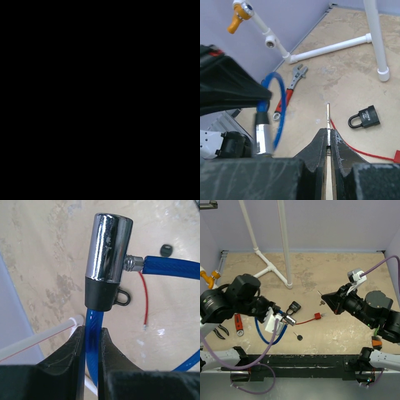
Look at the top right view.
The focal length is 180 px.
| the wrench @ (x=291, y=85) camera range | 0.72 m. |
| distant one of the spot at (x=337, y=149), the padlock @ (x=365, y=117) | The padlock @ (x=365, y=117). |
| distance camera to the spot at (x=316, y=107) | 0.62 m. |
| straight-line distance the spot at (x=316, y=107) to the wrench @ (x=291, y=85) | 0.16 m. |
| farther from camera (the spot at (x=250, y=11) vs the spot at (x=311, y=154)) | The spot at (x=250, y=11). |
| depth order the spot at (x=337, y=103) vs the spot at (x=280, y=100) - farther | The spot at (x=280, y=100). |
